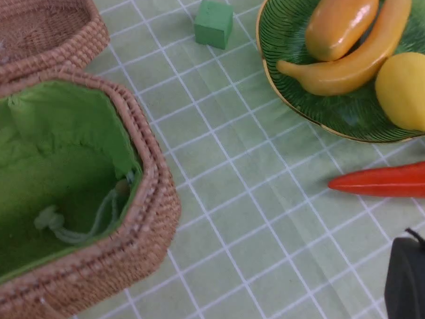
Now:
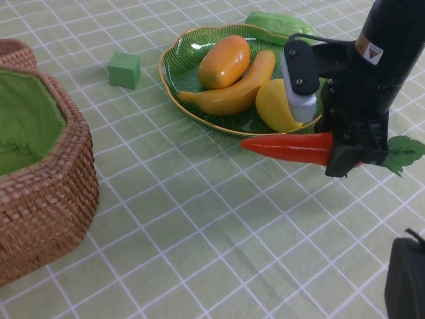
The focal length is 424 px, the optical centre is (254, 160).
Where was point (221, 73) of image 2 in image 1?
[337, 42]
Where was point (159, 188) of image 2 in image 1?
[247, 198]
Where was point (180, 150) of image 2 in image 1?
[273, 143]
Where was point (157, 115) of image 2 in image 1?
[250, 91]
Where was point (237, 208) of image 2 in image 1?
[335, 230]
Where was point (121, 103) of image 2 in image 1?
[208, 72]
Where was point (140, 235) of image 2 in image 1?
[224, 258]
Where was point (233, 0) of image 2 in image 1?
out of view
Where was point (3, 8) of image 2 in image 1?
out of view
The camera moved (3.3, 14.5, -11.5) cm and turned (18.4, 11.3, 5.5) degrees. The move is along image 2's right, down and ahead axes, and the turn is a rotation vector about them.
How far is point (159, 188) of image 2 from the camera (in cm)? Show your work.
In image 1: (247, 198)
Lens distortion: small
Without the rotation = (247, 198) rotated by (-18.4, -11.3, -5.5) degrees = (168, 352)
Disparity in y = 352 - 188 = 164 px
Pixels from centre = 352 - 160 = 192 px
Depth = (focal length * move down - pixels from centre * move ahead) / disparity = (424 * 14.5 - 192 * (-11.5)) / 164 = (6148 - (-2208)) / 164 = 8356 / 164 = 51.0 cm
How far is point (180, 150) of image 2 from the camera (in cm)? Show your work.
In image 1: (273, 143)
Lens distortion: small
Without the rotation = (273, 143) rotated by (-18.4, -11.3, -5.5) degrees = (192, 286)
Disparity in y = 286 - 150 = 136 px
Pixels from centre = 286 - 160 = 126 px
Depth = (focal length * move down - pixels from centre * move ahead) / disparity = (424 * 14.5 - 126 * (-11.5)) / 136 = (6148 - (-1449)) / 136 = 7597 / 136 = 55.9 cm
